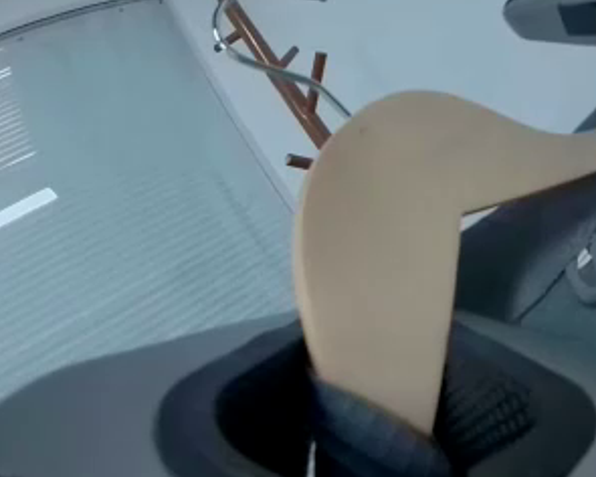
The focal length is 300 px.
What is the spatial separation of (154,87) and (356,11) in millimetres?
524

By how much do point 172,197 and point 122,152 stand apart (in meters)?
0.158

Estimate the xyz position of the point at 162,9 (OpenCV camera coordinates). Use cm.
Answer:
(-43.6, -63.6, 72.9)

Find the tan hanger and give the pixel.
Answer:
(399, 237)

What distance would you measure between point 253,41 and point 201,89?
13.80 inches

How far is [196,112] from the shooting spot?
0.704 metres

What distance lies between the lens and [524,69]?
0.364 m

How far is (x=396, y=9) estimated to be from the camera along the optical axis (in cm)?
46.6

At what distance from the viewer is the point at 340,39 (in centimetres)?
61.3

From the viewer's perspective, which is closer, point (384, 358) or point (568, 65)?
point (384, 358)

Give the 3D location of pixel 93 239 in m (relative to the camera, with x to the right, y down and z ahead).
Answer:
(-0.413, 0.018, 0.598)

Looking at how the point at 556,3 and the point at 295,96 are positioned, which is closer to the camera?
the point at 556,3

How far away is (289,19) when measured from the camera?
0.690 meters

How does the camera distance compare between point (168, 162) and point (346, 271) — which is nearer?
point (346, 271)

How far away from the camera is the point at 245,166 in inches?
27.86

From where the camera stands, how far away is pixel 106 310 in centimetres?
57.5

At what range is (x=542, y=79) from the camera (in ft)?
1.149

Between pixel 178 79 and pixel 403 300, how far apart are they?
2.679 ft
